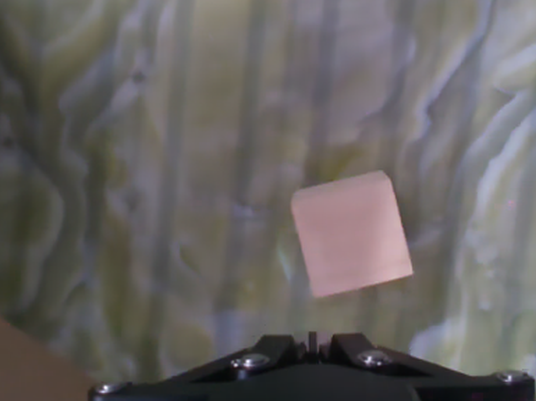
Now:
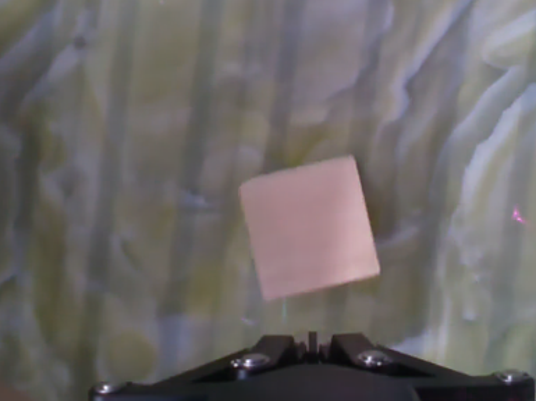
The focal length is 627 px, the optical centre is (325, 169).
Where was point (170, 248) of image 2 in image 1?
[223, 255]
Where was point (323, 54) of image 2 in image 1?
[354, 83]
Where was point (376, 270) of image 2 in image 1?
[410, 272]
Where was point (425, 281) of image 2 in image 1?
[445, 279]
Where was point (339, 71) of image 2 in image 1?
[368, 98]
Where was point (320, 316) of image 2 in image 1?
[353, 309]
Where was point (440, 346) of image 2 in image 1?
[460, 332]
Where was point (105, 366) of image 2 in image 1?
[166, 356]
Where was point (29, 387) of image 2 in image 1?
[101, 379]
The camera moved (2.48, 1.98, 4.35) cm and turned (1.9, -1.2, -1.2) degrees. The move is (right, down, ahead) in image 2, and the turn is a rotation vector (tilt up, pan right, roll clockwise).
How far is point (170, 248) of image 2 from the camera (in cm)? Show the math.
In image 1: (223, 255)
Lens distortion: small
Corrected for the turn = (223, 255) rotated by (-1.9, 1.2, 1.2) degrees = (234, 274)
Parallax in x = 234 - 170 = 64 px
Pixels from centre = 234 - 325 = -91 px
Depth = (focal length * move right - pixels from centre * move ahead) / parallax = (627 * 2.48 - (-91) * 4.35) / 64 = (1554.96 - (-395.85)) / 64 = 1950.81 / 64 = 30.5 cm
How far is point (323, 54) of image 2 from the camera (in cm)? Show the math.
In image 1: (354, 83)
Lens distortion: small
Corrected for the turn = (354, 83) rotated by (-1.9, 1.2, 1.2) degrees = (369, 105)
Parallax in y = 105 - 54 = 51 px
Pixels from centre = 105 - 169 = -64 px
Depth = (focal length * move down - pixels from centre * move ahead) / parallax = (627 * 1.98 - (-64) * 4.35) / 51 = (1241.46 - (-278.4)) / 51 = 1519.86 / 51 = 29.8 cm
